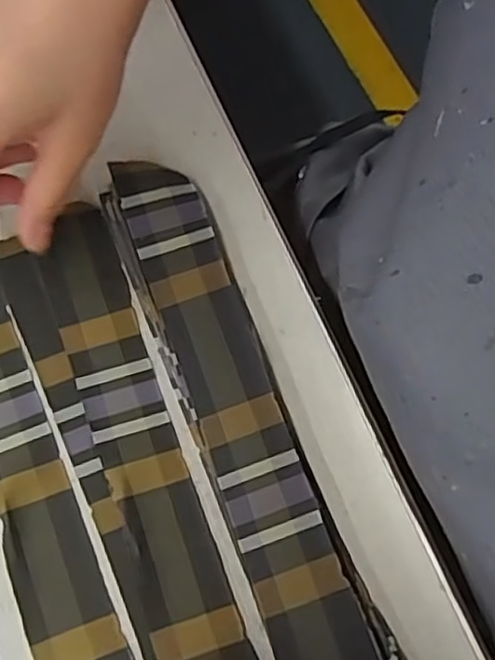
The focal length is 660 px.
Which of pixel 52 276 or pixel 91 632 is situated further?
pixel 52 276

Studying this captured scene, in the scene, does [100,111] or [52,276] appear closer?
[100,111]

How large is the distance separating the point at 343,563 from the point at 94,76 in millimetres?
217

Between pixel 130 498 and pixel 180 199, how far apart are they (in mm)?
140

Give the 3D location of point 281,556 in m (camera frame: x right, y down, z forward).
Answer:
(0.013, 0.091, 0.264)

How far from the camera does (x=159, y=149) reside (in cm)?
33.3

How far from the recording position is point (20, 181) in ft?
0.989

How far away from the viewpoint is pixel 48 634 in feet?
0.840

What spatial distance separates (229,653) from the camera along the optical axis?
0.846ft

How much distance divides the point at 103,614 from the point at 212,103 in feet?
0.816

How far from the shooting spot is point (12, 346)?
296mm

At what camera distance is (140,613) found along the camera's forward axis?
260 mm

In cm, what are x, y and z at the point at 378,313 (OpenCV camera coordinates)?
(4.7, -0.6, 24.4)

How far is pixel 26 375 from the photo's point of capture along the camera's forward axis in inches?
11.48

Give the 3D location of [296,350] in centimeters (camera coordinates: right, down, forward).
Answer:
(2.1, 1.0, 30.0)

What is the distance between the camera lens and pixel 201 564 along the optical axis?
27.0 cm

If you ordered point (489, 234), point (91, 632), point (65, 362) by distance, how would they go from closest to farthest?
1. point (489, 234)
2. point (91, 632)
3. point (65, 362)

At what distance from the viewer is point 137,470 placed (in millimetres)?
280

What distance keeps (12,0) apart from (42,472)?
188 mm

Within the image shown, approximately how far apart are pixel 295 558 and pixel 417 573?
0.050 metres

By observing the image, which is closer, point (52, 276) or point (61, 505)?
point (61, 505)

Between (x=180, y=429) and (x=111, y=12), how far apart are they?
6.74 inches

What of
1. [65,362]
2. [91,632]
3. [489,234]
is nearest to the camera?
[489,234]
